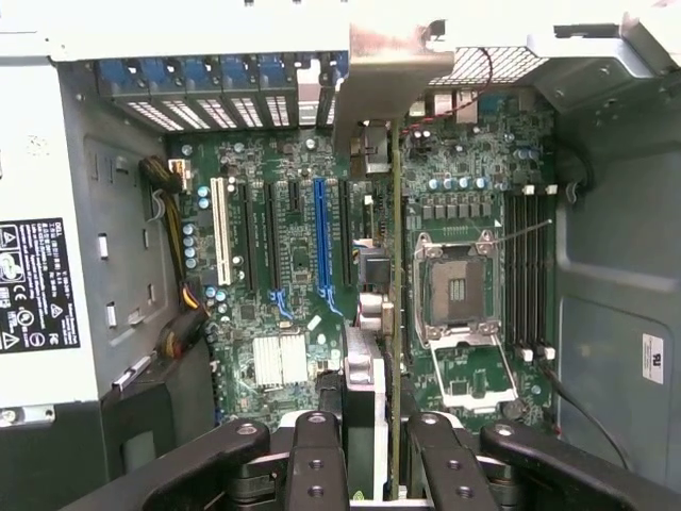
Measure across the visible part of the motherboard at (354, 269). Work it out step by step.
Actual size ≈ 31.3 cm
Opposite edges: (194, 281), (553, 256)
Size in the image = √((553 - 194)² + (281 - 256)²) = 360 px
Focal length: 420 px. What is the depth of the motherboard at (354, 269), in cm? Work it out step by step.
Distance = focal length · actual size / size in the image = 420 · 31.3 / 360 = 36.5 cm
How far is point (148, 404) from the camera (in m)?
0.234
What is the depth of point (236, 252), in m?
0.349
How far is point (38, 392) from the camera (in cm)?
20.6
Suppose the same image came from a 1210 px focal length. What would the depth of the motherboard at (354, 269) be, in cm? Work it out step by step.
Distance = focal length · actual size / size in the image = 1210 · 31.3 / 360 = 105.2 cm
